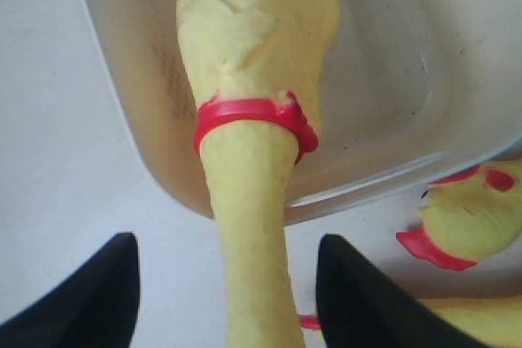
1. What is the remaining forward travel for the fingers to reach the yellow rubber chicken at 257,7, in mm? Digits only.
75
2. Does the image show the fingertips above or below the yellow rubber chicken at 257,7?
Below.
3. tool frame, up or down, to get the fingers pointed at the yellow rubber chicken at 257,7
up
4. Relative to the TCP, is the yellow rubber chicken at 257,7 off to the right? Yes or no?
Yes.
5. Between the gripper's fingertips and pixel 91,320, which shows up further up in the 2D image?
The gripper's fingertips.
